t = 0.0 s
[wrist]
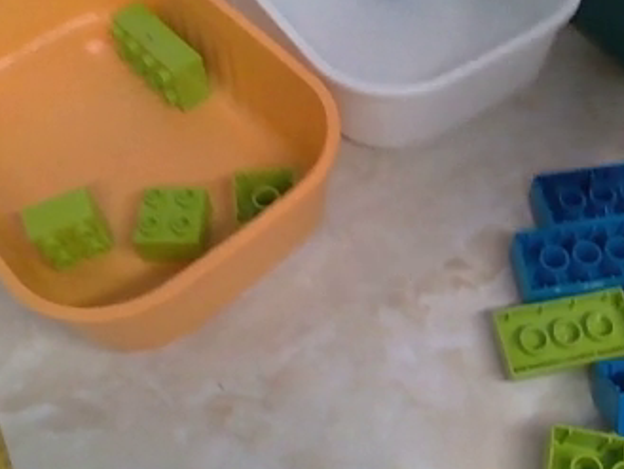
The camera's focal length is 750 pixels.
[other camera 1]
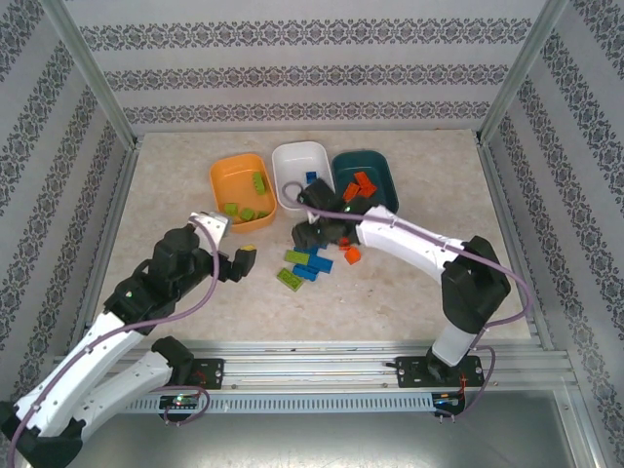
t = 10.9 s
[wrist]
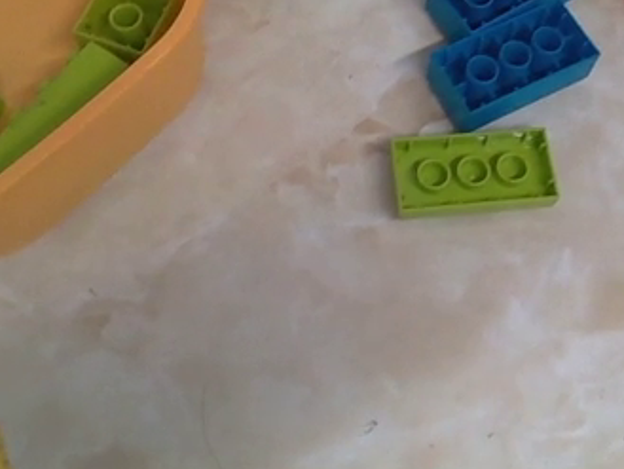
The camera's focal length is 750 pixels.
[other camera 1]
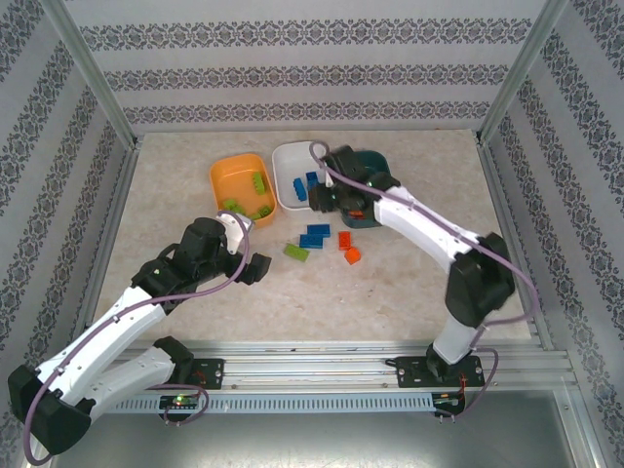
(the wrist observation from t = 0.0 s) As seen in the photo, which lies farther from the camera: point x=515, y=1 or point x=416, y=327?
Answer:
point x=515, y=1
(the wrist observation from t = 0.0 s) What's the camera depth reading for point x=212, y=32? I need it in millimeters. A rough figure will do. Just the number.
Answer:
403
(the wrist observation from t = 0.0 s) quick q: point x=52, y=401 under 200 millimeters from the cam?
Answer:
No.
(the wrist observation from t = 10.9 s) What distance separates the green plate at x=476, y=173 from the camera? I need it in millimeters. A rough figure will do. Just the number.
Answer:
292
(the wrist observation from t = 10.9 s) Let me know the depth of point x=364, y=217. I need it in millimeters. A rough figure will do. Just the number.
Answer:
299
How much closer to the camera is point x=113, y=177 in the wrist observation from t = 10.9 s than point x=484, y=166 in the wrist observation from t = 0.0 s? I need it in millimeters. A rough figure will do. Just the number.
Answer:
92
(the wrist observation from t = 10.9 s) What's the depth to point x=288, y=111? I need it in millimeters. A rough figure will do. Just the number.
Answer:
316
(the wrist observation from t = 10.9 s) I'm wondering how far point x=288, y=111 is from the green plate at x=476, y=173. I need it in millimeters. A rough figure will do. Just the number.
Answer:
84
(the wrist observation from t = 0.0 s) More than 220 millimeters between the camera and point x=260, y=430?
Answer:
Yes.
